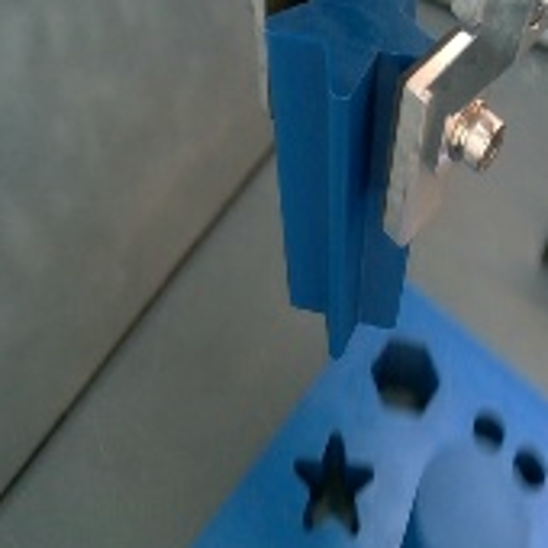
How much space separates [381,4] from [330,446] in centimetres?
22.2

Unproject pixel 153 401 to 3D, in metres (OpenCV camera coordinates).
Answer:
(-0.088, 0.070, 0.381)

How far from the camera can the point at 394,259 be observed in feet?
0.514

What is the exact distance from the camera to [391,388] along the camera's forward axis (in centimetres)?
36.2

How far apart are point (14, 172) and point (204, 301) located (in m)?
0.153

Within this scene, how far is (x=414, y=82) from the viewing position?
0.317 ft

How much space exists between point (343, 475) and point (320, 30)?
0.791 feet

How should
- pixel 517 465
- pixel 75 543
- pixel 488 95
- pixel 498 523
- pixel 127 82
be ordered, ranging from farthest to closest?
pixel 488 95 > pixel 127 82 > pixel 75 543 > pixel 517 465 > pixel 498 523

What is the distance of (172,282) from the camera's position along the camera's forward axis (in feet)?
1.414

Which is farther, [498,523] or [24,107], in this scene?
[24,107]

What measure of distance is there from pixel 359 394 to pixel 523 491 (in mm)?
101

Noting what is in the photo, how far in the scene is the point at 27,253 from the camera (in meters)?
0.365

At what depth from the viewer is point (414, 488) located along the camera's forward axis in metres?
0.284

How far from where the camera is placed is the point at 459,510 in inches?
7.02

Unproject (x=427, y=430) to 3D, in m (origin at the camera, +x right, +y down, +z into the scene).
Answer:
(0.092, 0.070, 0.299)

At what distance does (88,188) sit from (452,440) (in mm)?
291

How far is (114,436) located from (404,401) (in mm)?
207

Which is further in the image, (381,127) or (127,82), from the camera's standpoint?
(127,82)

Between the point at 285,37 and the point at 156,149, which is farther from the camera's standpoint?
the point at 156,149

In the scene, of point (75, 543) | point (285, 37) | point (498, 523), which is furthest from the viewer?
point (75, 543)

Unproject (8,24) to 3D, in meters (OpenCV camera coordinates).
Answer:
(-0.188, -0.133, 0.365)

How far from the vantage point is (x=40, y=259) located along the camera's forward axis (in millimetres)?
370

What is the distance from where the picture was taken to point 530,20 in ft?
0.293
